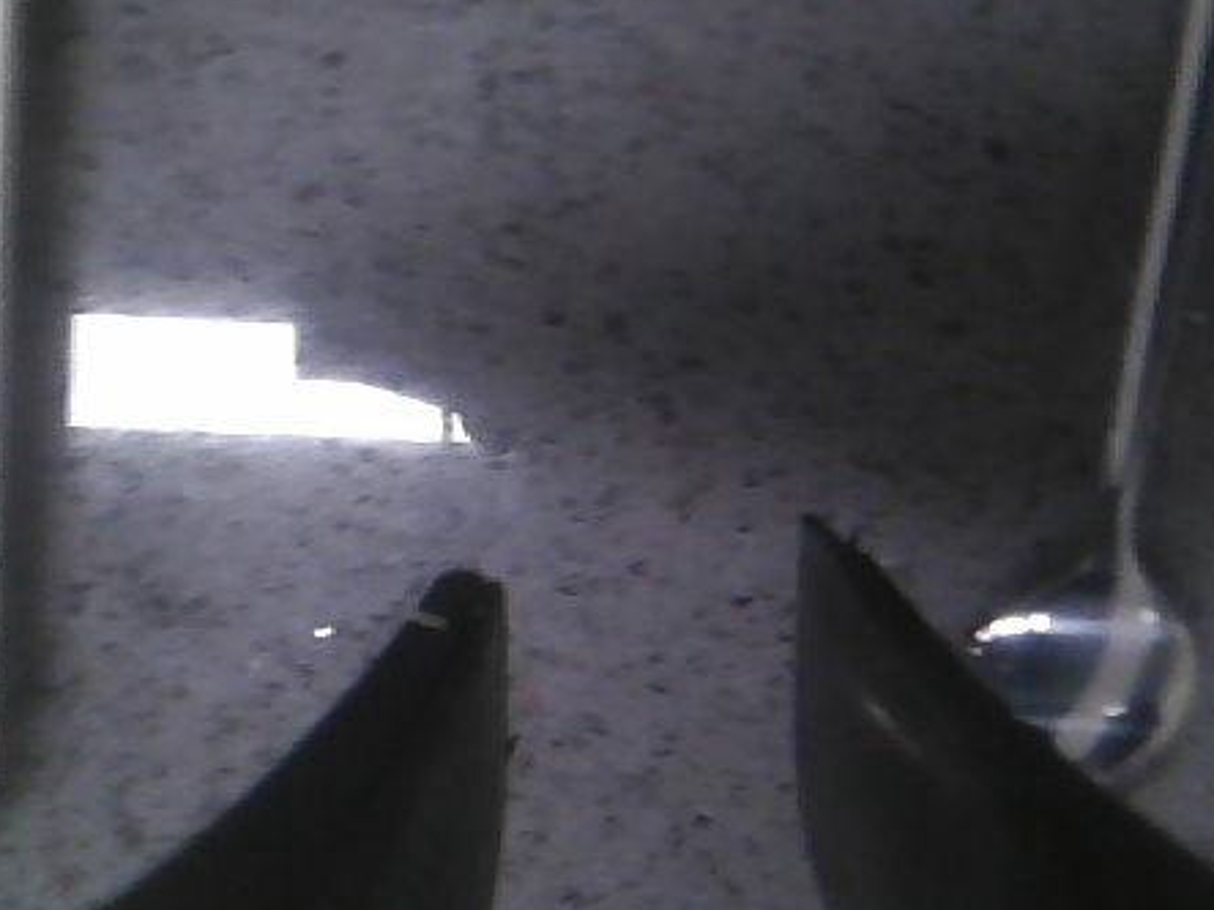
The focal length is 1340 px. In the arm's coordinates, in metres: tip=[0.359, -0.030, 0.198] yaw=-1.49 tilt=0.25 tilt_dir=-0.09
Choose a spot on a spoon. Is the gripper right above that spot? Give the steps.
Spoon: at (1089, 657)
Spot straight below the gripper: (638, 451)
Offset right in the image: about 0.069 m
Offset up in the image: about -0.034 m
Image right, in the arm's axes = (cos(yaw), sin(yaw)) = (cos(-1.49), sin(-1.49)) = (0.081, -0.997)
Image up, in the arm's axes = (-sin(yaw), cos(yaw)) = (0.997, 0.081)
Move = offset right * image right + offset up * image up = 0.069 * (0.081, -0.997) + (-0.034) * (0.997, 0.081) = (-0.028, -0.072) m
Goal = tip + move = (0.359, -0.030) + (-0.028, -0.072) = (0.331, -0.102) m
Distance to move = sqrt((-0.028)^2 + (-0.072)^2) = 0.077 m
Lined up (within 0.02 m)? 0.077 >= 0.02, so no
